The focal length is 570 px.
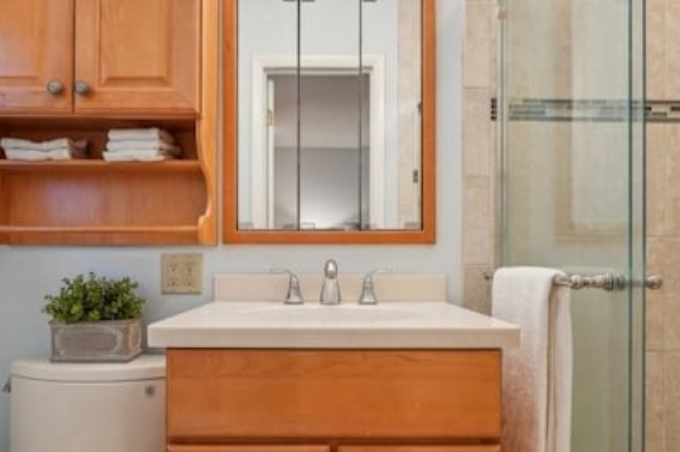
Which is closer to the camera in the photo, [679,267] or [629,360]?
[629,360]

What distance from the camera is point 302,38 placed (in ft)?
5.59

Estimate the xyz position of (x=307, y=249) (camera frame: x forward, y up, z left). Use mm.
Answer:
(1695, -70, 97)

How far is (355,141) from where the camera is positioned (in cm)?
169

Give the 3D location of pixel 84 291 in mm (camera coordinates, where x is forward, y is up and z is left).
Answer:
(1515, -177, 683)

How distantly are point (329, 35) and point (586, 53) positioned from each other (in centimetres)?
80

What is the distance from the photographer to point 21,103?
1.46 metres

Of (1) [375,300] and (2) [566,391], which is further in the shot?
(1) [375,300]

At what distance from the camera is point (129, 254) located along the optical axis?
5.54ft

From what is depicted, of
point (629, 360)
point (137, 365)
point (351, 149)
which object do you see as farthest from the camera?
point (351, 149)

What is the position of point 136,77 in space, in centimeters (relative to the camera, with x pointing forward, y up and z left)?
(148, 38, 52)

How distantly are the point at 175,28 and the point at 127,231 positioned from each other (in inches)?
22.0

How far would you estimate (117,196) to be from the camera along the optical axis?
168 centimetres

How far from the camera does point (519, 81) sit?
4.93ft

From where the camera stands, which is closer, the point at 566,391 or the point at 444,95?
the point at 566,391

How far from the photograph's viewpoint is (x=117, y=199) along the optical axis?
1.68 metres

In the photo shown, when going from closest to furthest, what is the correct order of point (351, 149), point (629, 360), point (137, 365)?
point (629, 360), point (137, 365), point (351, 149)

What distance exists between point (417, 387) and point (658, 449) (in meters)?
1.01

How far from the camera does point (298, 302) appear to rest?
161 cm

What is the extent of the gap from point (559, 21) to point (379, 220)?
703 mm

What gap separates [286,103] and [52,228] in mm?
758

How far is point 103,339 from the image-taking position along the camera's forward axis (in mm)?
1478

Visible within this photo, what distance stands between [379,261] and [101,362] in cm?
81
